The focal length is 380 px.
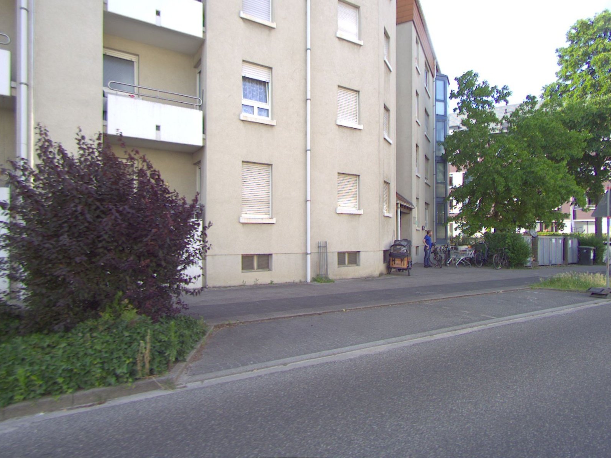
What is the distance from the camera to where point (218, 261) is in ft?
33.1

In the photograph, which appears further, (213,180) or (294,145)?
(294,145)

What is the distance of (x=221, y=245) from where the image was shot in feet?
33.2

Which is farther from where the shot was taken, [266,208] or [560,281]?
[560,281]

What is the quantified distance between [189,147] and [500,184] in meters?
16.1

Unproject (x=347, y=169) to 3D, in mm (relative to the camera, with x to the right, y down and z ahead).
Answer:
(1386, -1911, 12656)

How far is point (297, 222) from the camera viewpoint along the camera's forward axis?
37.9 feet

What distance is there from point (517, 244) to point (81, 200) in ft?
62.8

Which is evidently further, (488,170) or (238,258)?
(488,170)

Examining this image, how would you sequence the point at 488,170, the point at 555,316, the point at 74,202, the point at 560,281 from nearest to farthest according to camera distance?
1. the point at 74,202
2. the point at 555,316
3. the point at 560,281
4. the point at 488,170

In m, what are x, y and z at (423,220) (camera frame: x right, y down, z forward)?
(7.48, -0.56, 24.26)

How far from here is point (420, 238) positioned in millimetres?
17800

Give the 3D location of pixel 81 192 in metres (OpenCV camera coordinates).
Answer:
(-2.69, -0.42, 4.43)

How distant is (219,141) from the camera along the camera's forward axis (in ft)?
33.2

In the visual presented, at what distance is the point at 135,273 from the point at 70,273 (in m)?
0.68

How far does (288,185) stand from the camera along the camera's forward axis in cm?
1135

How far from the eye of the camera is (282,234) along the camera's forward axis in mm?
11190

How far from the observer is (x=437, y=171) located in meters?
26.6

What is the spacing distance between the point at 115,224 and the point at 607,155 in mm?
33893

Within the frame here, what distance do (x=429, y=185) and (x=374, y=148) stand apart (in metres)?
13.8

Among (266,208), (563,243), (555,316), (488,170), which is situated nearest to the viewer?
(555,316)

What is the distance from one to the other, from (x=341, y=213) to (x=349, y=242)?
983 mm

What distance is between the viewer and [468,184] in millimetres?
23359
